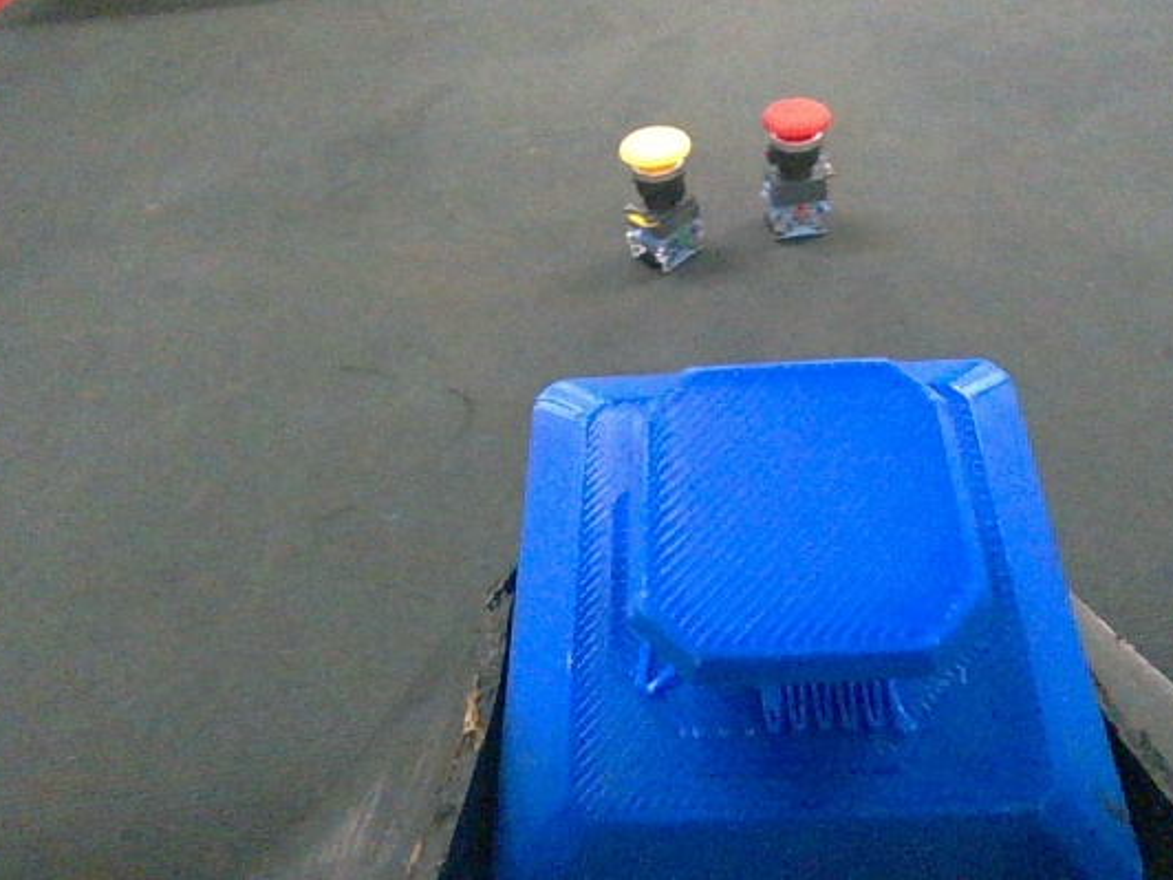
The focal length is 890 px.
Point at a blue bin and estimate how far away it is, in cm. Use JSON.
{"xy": [794, 660], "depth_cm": 6.0}
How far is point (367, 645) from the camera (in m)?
0.37
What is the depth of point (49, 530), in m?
0.42
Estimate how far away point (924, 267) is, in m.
0.52
